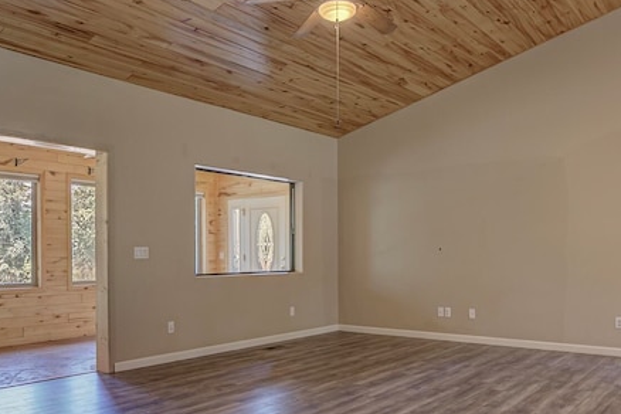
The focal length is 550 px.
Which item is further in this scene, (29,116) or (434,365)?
(434,365)

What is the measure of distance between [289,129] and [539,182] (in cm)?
306

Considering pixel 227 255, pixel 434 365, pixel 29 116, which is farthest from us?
pixel 227 255

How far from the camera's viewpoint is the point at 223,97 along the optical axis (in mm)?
5934

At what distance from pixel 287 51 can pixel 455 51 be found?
6.47 ft

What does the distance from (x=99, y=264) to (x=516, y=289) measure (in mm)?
4504

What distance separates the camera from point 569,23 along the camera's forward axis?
598 cm

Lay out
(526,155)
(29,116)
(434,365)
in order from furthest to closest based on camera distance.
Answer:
(526,155) → (434,365) → (29,116)

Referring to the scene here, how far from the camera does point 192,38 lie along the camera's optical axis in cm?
467

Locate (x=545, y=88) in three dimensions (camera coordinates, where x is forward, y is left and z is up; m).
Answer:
(6.30, -2.67, 1.35)

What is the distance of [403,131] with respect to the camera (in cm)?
725

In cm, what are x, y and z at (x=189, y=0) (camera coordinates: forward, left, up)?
(416, 91, 155)

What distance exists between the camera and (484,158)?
262 inches

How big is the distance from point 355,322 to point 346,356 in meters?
1.79

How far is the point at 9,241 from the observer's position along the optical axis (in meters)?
6.98

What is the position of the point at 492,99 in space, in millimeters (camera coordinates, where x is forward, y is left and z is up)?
(6615, -2174, 1278)

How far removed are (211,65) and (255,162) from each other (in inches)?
65.2

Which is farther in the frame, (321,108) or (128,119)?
(321,108)

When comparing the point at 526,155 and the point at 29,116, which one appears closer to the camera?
the point at 29,116

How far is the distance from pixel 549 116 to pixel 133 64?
14.7ft

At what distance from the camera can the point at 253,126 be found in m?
6.61

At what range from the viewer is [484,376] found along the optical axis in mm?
4885

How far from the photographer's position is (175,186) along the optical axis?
570cm
